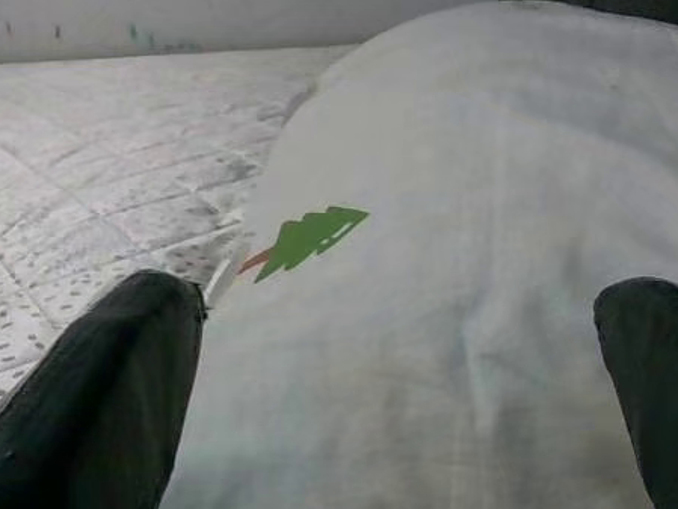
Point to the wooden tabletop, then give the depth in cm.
This photo doesn't show any wooden tabletop.

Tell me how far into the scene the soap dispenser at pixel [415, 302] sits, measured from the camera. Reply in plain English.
I can't answer that: there isn't a soap dispenser in the photo.

